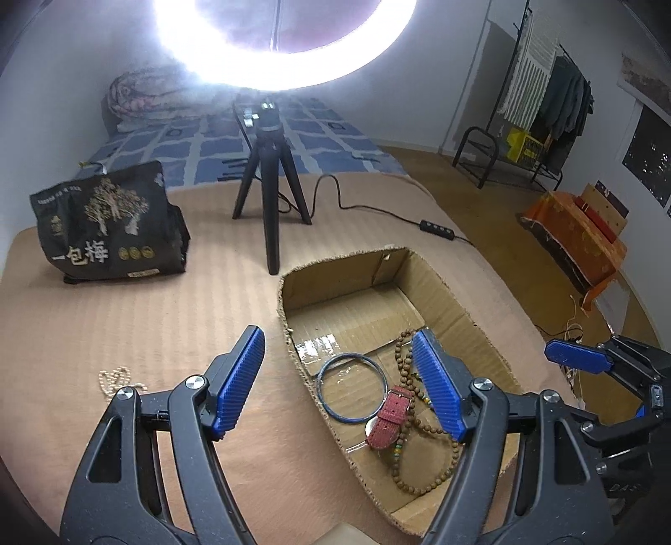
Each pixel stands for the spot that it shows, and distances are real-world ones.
The spot at (x=449, y=118) lies at a distance from the spot at (x=344, y=467) of about 217.1 centimeters.
Out of the spot at (x=148, y=101) and the spot at (x=452, y=218), closest to the camera is the spot at (x=148, y=101).
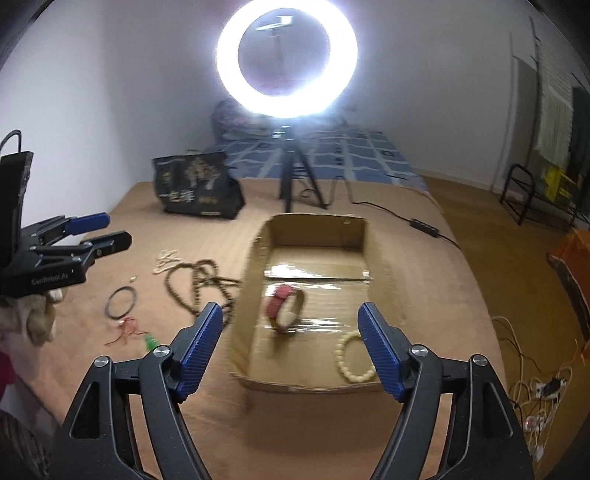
The spot at (x=139, y=124) lies at a distance from the spot at (x=450, y=302) of about 103.3 centimeters.
Out of the spot at (x=286, y=278) and the spot at (x=365, y=122), closest to the camera is the spot at (x=286, y=278).
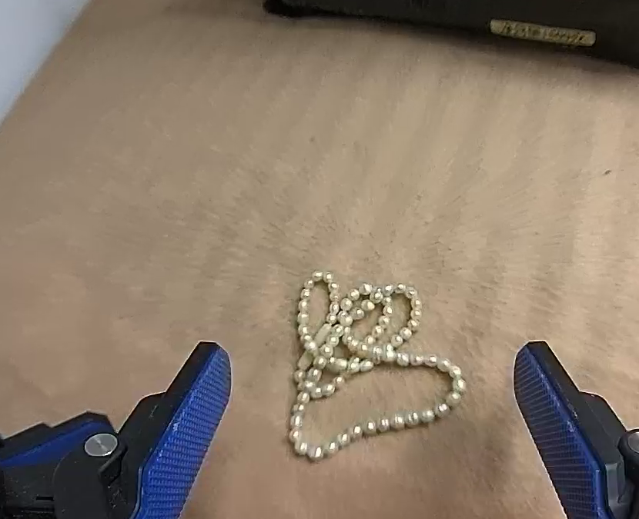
The spot at (x=4, y=119) lies at a distance from the spot at (x=371, y=257) of about 38.6 centimeters.
Out of the spot at (x=625, y=347) and the spot at (x=234, y=301), closest to the camera is the spot at (x=625, y=347).
